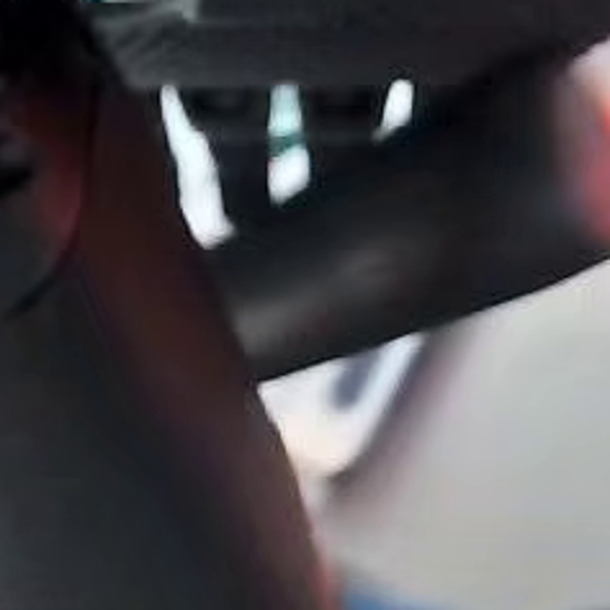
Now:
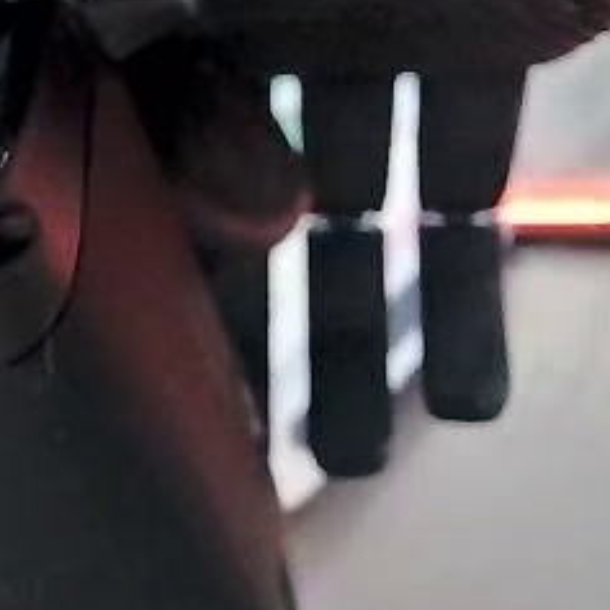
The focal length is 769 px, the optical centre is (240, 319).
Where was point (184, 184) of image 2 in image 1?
moved
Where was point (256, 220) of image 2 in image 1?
moved
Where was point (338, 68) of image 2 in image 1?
on the gripper
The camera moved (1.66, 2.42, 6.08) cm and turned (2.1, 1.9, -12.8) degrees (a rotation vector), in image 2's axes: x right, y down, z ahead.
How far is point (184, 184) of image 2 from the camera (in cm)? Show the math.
Same point in image 1: it moved, so can't triangulate
Depth ≈ 8.3 cm
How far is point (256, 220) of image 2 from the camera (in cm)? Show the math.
Same point in image 1: it moved, so can't triangulate
Depth ≈ 8.9 cm
